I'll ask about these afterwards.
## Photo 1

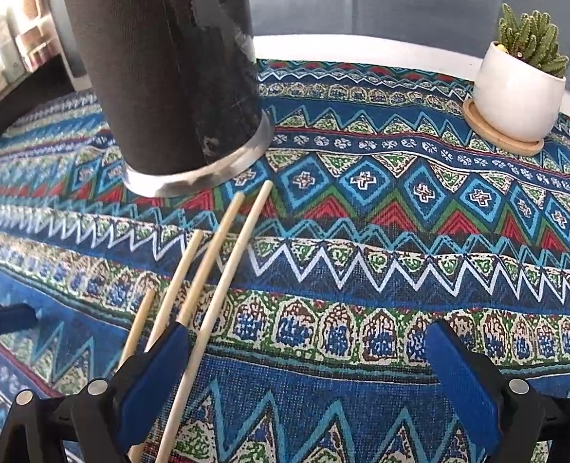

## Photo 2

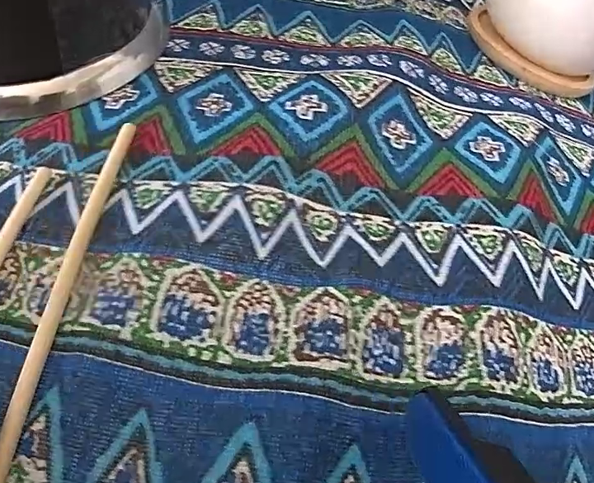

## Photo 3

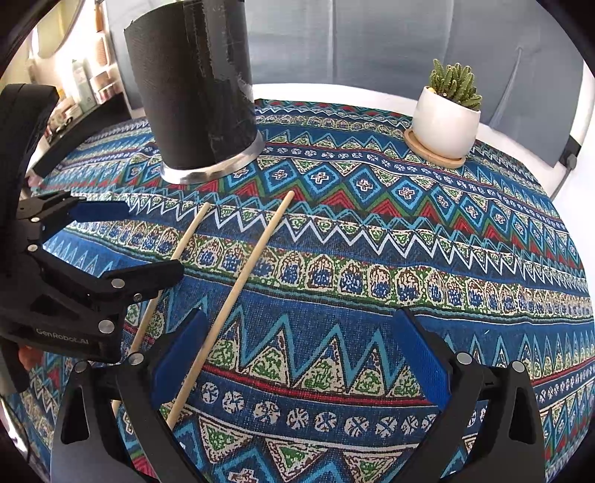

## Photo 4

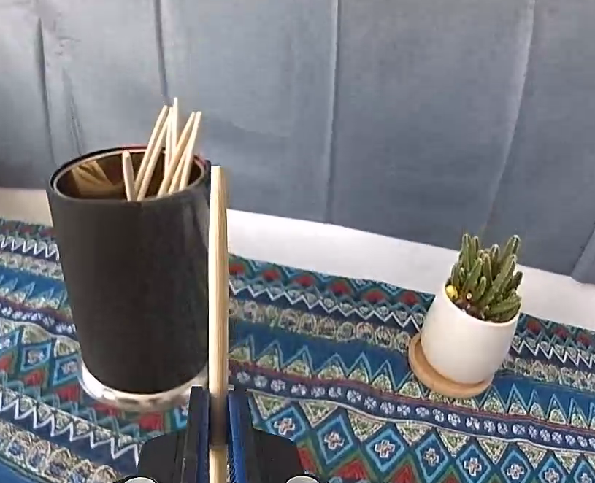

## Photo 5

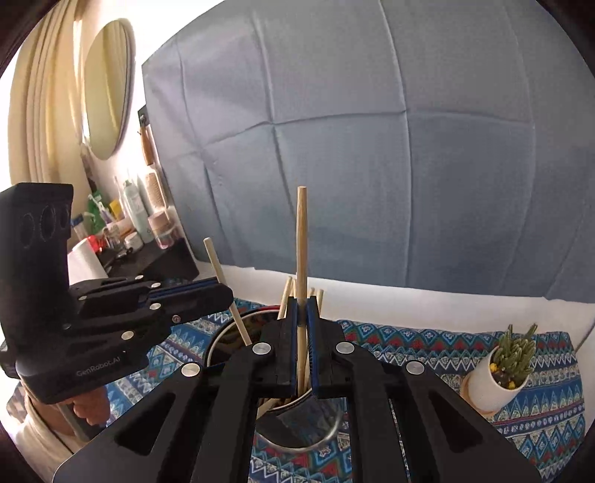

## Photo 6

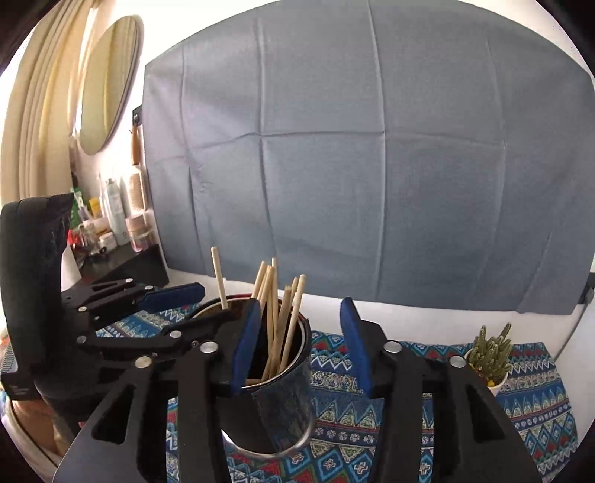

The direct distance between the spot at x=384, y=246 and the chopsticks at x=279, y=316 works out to 25.0 centimetres.
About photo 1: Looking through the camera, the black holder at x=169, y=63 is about 12.0 centimetres away.
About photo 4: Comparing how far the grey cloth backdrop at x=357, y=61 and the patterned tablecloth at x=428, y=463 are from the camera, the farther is the grey cloth backdrop.
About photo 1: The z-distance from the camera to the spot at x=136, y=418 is 6.4 centimetres.
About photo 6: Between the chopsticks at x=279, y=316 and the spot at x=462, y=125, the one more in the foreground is the chopsticks at x=279, y=316.
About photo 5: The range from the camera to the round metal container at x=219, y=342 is 17.9 centimetres.
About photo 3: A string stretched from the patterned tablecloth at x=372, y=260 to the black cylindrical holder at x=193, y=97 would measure 17.2 centimetres.
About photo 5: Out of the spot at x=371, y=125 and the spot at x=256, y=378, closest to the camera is the spot at x=256, y=378.
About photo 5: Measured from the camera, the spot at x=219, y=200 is 48.1 centimetres away.
